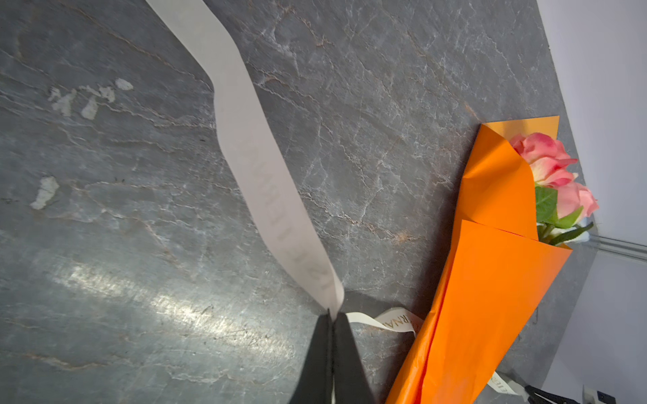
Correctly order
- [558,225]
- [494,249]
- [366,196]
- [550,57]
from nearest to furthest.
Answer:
[366,196] → [494,249] → [558,225] → [550,57]

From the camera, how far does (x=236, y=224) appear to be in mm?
171

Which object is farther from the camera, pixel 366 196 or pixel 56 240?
pixel 366 196

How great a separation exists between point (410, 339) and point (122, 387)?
28.4 centimetres

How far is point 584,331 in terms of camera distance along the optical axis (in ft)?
1.916

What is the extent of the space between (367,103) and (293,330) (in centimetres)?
20.6

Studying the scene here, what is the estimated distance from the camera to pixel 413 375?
245mm

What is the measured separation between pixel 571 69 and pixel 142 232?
0.591 meters

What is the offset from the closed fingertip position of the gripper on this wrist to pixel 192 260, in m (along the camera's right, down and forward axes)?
(-0.094, -0.010, 0.067)

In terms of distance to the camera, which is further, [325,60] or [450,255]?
[450,255]

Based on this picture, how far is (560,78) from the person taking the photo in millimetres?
375

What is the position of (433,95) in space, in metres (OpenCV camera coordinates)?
(0.115, -0.105, 0.246)

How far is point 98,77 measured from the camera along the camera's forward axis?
0.126 metres

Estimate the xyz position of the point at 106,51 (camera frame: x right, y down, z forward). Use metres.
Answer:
(-0.123, -0.076, 0.126)

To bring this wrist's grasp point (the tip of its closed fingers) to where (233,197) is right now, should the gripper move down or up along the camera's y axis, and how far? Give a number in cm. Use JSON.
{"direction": "up", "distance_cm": 5.1}

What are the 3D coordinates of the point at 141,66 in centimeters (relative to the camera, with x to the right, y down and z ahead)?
(-10.9, -7.3, 13.3)

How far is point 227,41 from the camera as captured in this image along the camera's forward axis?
5.96 inches

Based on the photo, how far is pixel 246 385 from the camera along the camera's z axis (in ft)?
0.634

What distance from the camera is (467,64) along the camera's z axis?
26.4 cm

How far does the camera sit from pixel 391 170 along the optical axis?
234 millimetres

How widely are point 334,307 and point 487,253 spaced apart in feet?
0.620

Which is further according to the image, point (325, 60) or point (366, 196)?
point (366, 196)

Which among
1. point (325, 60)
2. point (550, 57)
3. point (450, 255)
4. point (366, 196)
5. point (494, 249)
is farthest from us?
point (550, 57)

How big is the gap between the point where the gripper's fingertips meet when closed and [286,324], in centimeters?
12.7

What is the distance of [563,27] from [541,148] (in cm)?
20.2

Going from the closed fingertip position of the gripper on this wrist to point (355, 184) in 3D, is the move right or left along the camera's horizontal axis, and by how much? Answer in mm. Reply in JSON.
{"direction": "right", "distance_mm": 28}

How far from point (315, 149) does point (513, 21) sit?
0.321 meters
